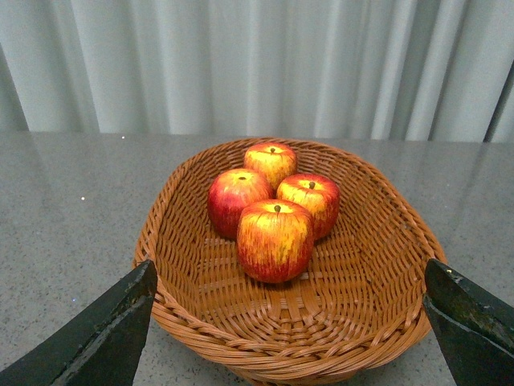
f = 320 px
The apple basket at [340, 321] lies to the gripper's right.
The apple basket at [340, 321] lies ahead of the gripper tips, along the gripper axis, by 90 millimetres.
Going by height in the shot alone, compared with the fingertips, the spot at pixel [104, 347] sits lower.
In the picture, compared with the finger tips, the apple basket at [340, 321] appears lower.
